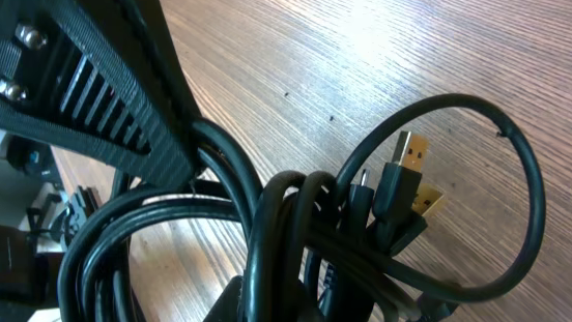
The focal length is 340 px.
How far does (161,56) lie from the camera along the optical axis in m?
0.11

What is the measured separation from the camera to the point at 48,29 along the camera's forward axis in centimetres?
9.5

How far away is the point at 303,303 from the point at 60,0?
10.0cm

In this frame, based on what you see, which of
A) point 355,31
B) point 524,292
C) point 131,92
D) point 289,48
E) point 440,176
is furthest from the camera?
point 289,48

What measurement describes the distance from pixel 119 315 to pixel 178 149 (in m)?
0.07

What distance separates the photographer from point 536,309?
19.0 cm

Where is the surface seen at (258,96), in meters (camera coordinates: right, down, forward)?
(-0.028, -0.064, 0.339)

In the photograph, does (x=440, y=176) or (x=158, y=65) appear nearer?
(x=158, y=65)

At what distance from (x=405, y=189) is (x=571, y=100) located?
159mm

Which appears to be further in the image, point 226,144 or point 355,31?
point 355,31

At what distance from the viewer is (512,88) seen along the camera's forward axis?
0.726ft

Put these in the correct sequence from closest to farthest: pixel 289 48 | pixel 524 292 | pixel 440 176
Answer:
pixel 524 292
pixel 440 176
pixel 289 48

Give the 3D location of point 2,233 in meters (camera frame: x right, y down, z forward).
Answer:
(-0.277, 0.071, 0.309)

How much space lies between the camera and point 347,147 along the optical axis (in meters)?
0.27

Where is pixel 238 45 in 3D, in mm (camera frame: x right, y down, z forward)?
(-53, -128, 373)

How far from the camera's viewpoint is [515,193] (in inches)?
8.18

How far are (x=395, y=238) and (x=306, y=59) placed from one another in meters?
0.23

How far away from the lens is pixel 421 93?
0.829 feet

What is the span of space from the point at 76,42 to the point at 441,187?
0.721ft

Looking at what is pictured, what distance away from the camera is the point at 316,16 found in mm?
322

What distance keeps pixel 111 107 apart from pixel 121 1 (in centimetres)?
3.4

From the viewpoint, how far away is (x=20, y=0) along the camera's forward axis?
8.9 cm
